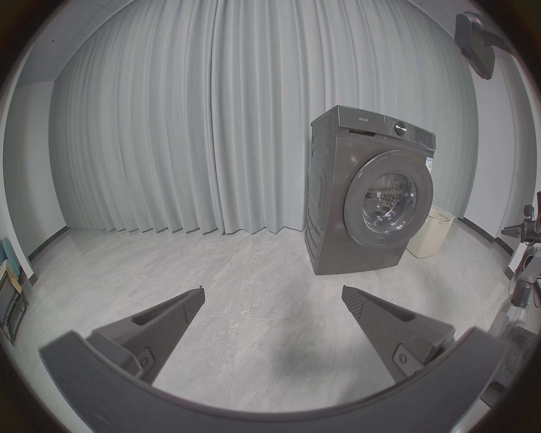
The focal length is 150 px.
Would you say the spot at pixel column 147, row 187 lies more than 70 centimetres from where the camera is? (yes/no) yes
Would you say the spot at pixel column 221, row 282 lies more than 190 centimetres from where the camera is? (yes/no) no
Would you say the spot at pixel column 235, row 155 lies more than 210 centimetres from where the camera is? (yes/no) no
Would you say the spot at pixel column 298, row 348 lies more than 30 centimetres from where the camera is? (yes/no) yes
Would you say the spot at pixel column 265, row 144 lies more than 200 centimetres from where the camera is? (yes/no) no
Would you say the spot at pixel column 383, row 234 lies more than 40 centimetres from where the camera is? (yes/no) yes
